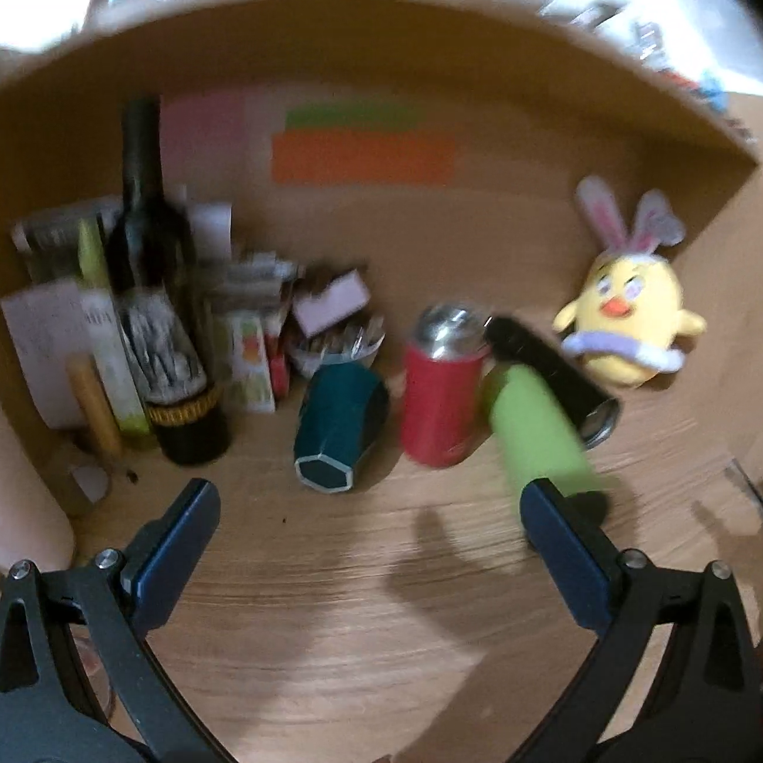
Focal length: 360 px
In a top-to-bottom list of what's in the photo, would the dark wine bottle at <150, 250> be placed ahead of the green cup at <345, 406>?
Yes
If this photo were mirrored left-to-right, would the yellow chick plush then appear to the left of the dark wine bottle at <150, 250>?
Yes
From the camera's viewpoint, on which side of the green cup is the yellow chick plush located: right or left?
Right
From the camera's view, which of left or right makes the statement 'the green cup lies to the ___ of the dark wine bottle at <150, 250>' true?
Right
